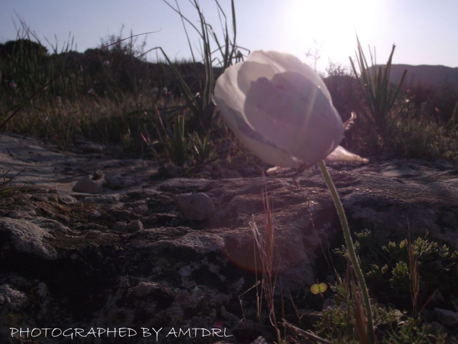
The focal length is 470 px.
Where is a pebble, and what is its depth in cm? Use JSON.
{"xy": [195, 206], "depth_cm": 31.8}
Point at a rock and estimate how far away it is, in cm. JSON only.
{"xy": [454, 319], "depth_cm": 20.7}
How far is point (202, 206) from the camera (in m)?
0.320
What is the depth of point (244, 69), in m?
0.171
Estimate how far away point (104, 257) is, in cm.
24.3
